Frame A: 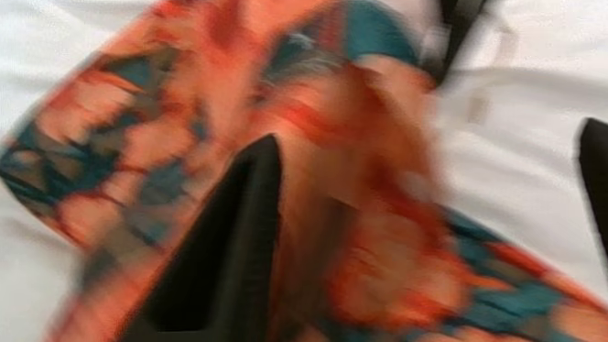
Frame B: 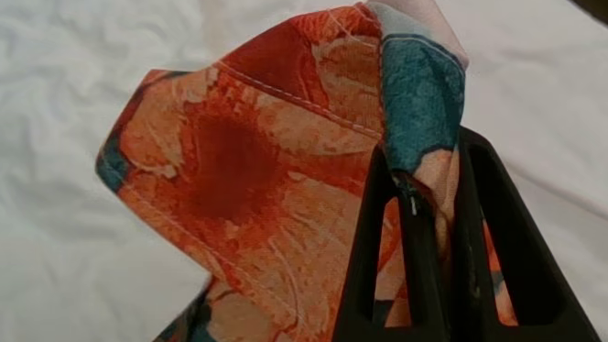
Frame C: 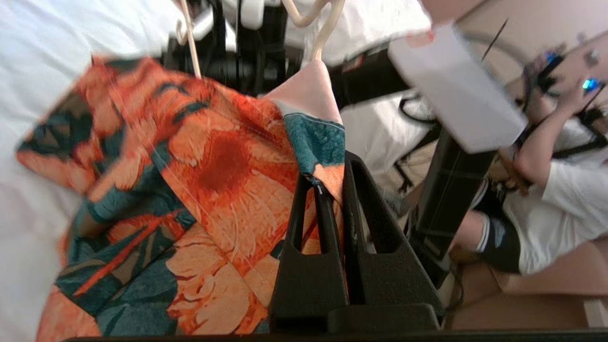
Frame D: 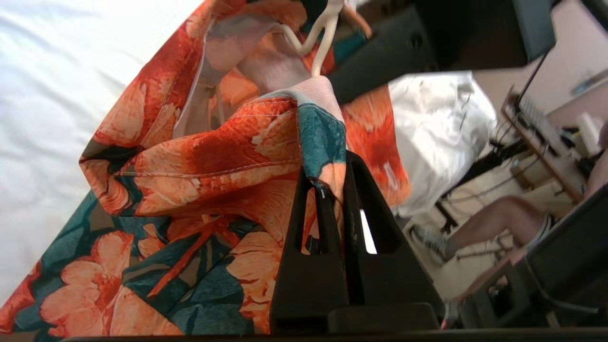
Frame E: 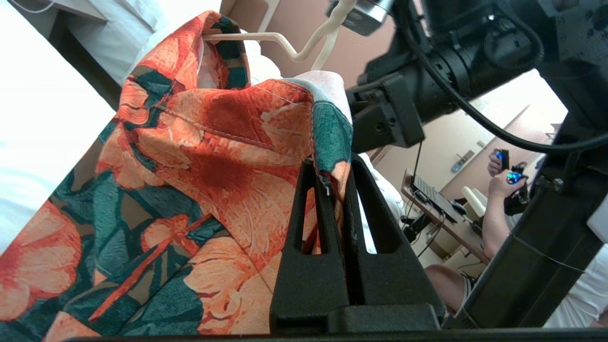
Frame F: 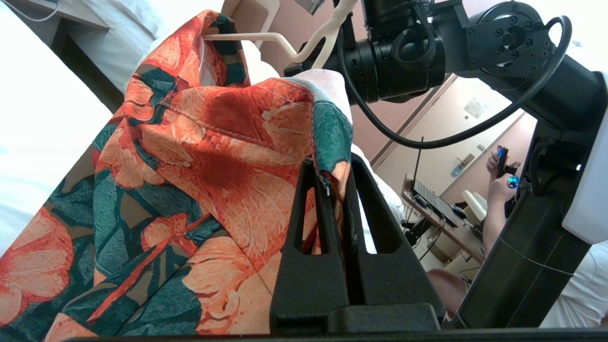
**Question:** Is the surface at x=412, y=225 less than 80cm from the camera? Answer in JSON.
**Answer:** {"estimate": false}

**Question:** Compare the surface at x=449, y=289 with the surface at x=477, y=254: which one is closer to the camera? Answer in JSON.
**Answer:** {"estimate": "surface at x=477, y=254"}

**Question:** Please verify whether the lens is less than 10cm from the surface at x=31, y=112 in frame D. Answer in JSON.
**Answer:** {"estimate": false}

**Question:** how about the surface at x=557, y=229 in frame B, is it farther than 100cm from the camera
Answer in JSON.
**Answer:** {"estimate": false}

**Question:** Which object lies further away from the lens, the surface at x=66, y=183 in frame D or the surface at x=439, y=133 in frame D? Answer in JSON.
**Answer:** {"estimate": "surface at x=439, y=133 in frame D"}

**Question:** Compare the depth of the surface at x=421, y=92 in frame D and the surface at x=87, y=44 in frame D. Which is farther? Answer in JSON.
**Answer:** {"estimate": "surface at x=421, y=92 in frame D"}

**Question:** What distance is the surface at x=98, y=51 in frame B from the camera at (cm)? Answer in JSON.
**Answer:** {"estimate_cm": 58.5}

